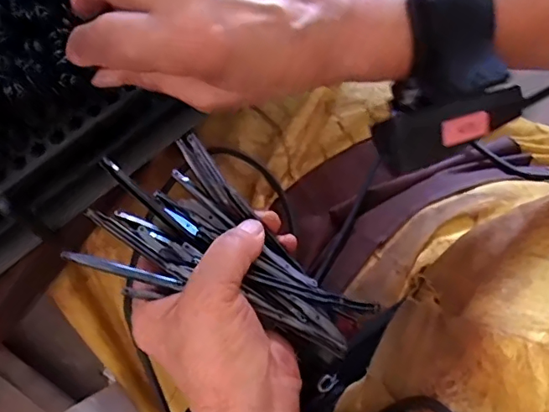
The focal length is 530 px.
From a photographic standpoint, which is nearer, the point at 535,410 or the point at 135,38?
the point at 535,410

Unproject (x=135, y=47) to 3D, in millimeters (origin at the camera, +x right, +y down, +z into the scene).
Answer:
(-51, -58, 195)

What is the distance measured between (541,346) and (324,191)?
228mm

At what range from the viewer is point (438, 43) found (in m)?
0.223

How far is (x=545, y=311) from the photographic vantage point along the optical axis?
0.696 feet

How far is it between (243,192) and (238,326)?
0.578 feet

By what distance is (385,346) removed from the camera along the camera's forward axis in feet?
0.889

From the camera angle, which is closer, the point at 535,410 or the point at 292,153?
the point at 535,410

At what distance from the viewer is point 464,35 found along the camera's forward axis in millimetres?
220

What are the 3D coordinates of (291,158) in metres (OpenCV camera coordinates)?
(0.013, -0.036, 0.400)

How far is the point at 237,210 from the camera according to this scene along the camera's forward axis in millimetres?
282

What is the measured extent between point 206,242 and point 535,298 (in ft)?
0.510

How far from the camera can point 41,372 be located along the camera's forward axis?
807 millimetres

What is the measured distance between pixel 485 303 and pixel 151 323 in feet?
0.508

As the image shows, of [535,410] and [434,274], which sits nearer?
[535,410]

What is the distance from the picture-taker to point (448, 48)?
0.222 m

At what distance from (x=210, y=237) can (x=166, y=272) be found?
30 millimetres

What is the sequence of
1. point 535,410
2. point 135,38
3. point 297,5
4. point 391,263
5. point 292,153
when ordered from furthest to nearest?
point 292,153, point 391,263, point 297,5, point 135,38, point 535,410

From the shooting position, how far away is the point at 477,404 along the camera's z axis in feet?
0.708

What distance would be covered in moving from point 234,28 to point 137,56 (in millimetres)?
38

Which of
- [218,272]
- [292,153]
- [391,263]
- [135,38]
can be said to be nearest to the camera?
[135,38]

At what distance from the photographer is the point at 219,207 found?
11.09 inches

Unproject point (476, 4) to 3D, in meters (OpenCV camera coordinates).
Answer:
(0.084, -0.084, 0.220)
